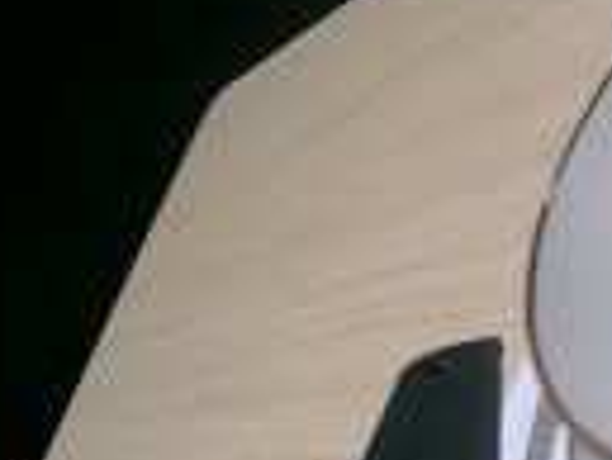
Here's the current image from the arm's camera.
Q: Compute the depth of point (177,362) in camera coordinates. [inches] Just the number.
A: 23.6
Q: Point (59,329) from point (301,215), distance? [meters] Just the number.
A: 0.883
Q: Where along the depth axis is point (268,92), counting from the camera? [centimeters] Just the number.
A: 72.3
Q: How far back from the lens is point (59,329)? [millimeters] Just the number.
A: 1368
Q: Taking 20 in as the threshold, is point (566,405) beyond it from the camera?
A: nope
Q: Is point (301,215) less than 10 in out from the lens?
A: nope
